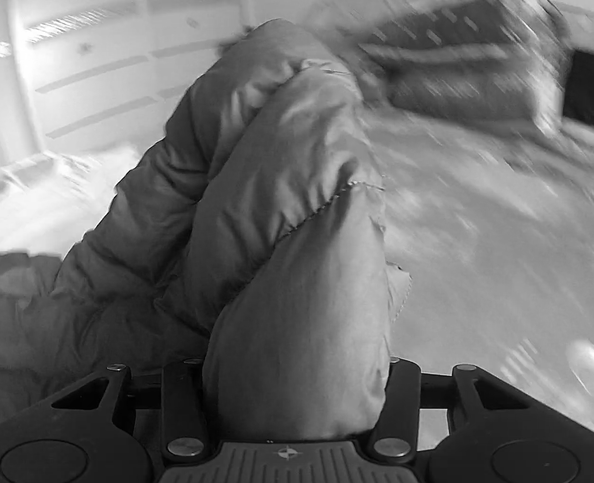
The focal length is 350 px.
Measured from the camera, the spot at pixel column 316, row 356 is 2.8 inches away.
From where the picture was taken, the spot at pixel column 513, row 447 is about 1.9 inches away.
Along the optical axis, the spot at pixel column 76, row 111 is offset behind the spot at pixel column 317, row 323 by 59.1 inches.
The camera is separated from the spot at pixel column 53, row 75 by 55.1 inches.
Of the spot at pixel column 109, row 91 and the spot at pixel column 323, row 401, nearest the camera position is the spot at pixel column 323, row 401.
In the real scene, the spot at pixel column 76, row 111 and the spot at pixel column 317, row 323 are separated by 81.9 inches, point to point.
